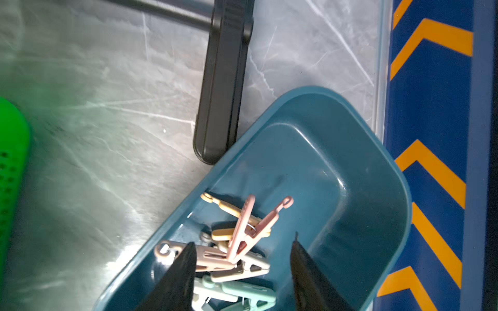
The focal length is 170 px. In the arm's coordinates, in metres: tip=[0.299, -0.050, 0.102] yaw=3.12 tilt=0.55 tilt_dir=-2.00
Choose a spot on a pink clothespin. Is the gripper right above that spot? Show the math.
Pink clothespin: pixel (246, 237)
Going straight down, the gripper lands at: (226, 210)
Gap right in the picture ≈ 0.016 m
Gap up in the picture ≈ -0.020 m
Picture right, in the arm's axes = (cos(yaw), sin(yaw)) = (cos(3.12), sin(3.12)) = (-1.000, 0.022)
Picture up, in the arm's axes = (-sin(yaw), cos(yaw)) = (-0.022, -1.000)
Move = gap right × picture right + gap up × picture up = 0.016 × (-1.000, 0.022) + (-0.020) × (-0.022, -1.000) = (-0.016, 0.020) m
Target = tip + move = (0.299, -0.050) + (-0.016, 0.020) = (0.283, -0.030) m
Distance to move = √((-0.016)² + 0.020²) = 0.026 m
Lined up (within 0.02 m)? 0.026 ≥ 0.02, so no
